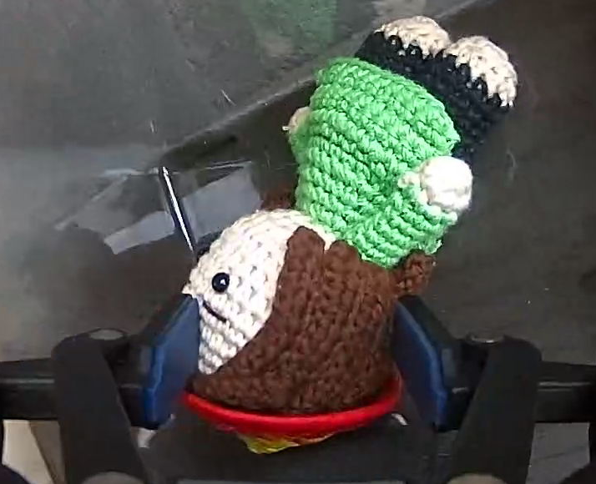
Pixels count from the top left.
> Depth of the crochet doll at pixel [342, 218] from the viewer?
0.135 m
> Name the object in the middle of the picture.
It is a crocheted doll with brown hair and a green top.
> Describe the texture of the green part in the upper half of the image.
It has a knobbly surface made of rows of yarn stitches.
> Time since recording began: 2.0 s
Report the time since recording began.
2.0 s
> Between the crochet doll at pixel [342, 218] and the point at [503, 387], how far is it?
0.062 m
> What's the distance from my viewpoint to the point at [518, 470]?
0.064 m
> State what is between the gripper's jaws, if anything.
The head of a yarn doll is between the gripper's blue-padded jaws.
